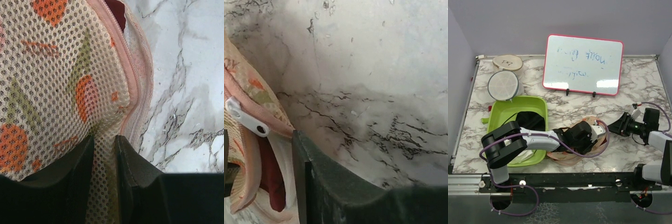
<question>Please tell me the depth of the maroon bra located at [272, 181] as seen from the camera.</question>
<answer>17.3 centimeters.</answer>
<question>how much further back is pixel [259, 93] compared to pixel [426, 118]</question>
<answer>2.2 centimeters.</answer>
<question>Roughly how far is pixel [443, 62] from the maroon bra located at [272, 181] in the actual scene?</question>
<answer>11.0 centimeters.</answer>
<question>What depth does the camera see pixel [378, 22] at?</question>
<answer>14.5 centimeters.</answer>
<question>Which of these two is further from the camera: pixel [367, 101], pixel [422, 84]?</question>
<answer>Pixel [367, 101].</answer>
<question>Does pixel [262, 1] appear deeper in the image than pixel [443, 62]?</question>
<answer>Yes.</answer>
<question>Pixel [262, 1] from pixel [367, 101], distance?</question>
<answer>11.3 centimeters.</answer>
